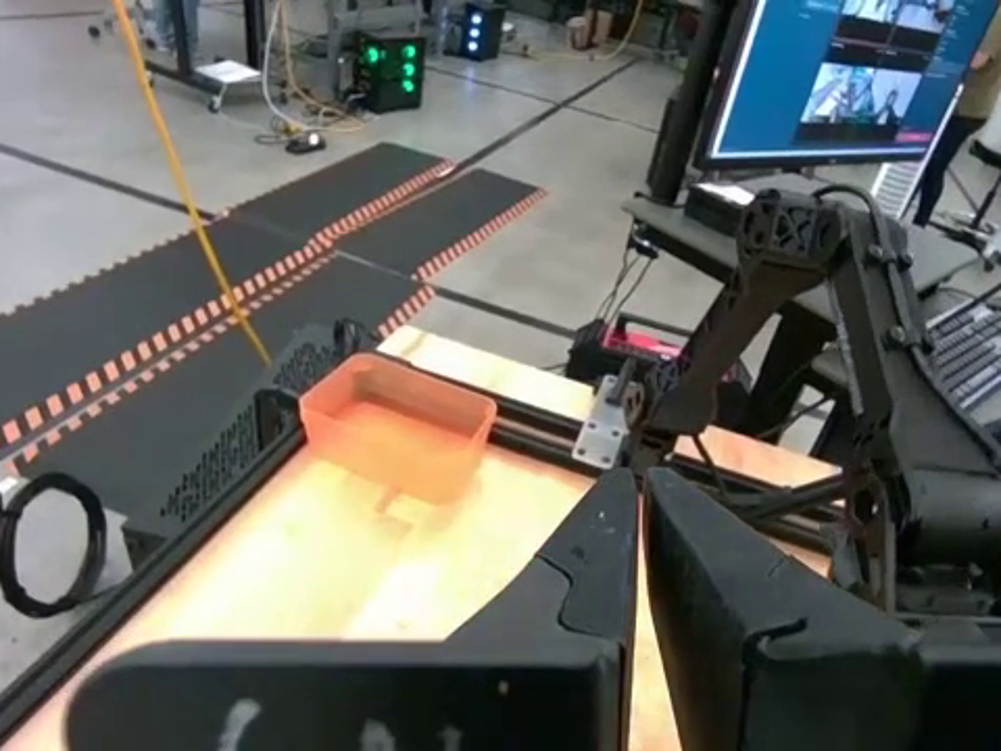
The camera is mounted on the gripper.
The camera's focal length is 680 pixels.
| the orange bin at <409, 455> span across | 13.5 cm |
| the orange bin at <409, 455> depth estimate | 69.5 cm |
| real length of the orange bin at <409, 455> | 19.7 cm |
